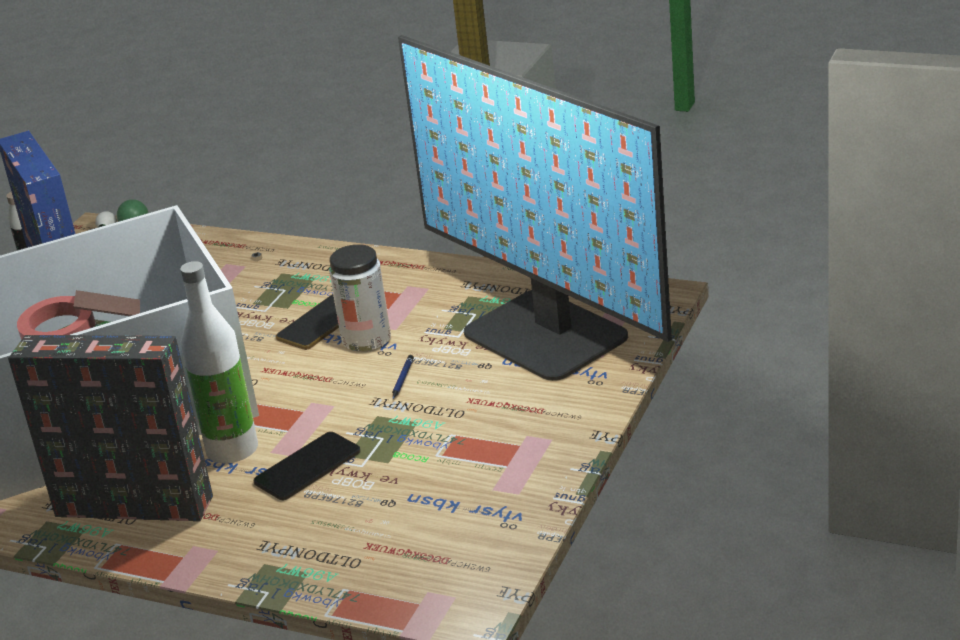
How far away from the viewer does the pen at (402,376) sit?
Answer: 256 cm.
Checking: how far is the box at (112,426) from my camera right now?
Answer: 227 cm.
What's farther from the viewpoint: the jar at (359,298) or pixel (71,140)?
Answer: Pixel (71,140).
